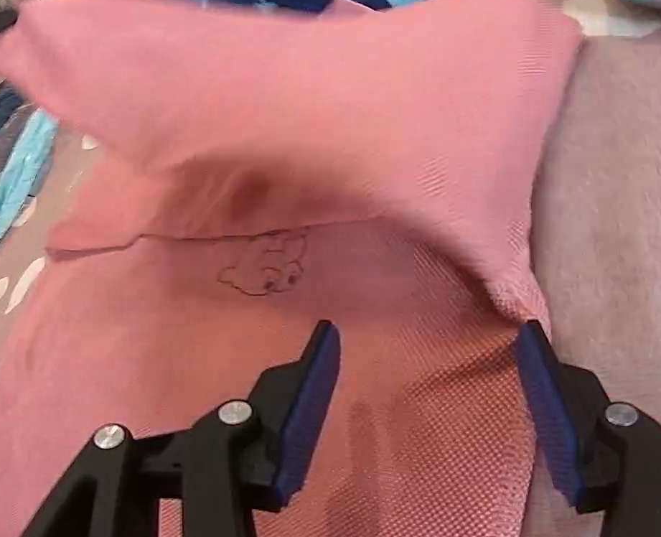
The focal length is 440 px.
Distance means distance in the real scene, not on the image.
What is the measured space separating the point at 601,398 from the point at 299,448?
0.206 feet

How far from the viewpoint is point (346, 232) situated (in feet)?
0.61

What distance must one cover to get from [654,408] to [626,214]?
0.223 feet

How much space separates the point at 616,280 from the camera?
0.12m

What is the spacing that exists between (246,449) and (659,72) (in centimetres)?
21.0

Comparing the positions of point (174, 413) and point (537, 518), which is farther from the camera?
point (174, 413)

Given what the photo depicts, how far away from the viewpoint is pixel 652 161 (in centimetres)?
12.5

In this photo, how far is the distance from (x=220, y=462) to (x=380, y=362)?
0.257 ft

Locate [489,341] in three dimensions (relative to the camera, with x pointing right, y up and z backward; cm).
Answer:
(4.6, -2.2, -12.4)

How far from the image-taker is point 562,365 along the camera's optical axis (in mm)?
89

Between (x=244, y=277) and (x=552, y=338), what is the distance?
13.7 centimetres

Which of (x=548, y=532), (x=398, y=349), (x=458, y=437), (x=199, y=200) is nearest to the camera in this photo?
(x=548, y=532)

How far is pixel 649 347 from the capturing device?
10.0cm

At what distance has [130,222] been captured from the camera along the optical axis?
27.7cm

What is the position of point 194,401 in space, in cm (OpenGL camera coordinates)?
(-5.9, -5.6, -17.4)

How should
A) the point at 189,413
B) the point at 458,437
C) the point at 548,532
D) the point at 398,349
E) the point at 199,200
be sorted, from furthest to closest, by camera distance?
the point at 199,200
the point at 189,413
the point at 398,349
the point at 458,437
the point at 548,532

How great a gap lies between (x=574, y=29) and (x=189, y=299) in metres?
0.24

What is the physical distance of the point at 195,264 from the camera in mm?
227

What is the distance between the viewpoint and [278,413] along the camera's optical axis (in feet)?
0.28

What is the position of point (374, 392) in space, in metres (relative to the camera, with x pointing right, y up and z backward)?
(0.013, -0.039, -0.136)

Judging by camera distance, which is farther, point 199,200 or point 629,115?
point 199,200

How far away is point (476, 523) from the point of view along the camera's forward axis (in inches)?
3.85
